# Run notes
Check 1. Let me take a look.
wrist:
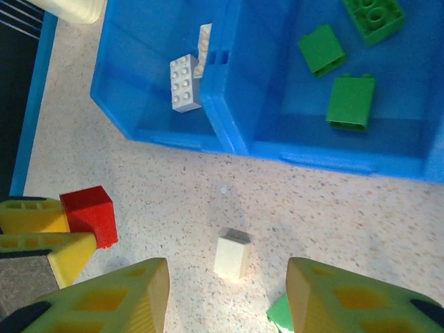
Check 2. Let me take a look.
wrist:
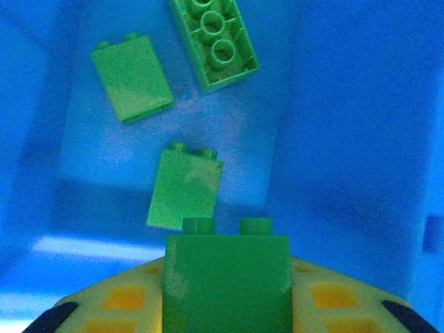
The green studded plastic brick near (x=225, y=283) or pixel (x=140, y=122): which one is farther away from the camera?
pixel (x=140, y=122)
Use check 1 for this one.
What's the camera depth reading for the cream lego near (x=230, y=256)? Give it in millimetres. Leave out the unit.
293
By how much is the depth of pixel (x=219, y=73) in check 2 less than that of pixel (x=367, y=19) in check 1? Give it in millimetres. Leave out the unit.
74
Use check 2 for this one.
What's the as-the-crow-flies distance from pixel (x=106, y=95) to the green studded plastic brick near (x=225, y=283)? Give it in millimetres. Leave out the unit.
135
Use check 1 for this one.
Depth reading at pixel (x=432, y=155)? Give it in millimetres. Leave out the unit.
163
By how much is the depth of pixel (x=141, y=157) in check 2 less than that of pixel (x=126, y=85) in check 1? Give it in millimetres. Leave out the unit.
145
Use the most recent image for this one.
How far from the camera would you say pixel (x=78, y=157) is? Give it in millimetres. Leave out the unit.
159
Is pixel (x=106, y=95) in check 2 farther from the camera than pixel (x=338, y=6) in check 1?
no
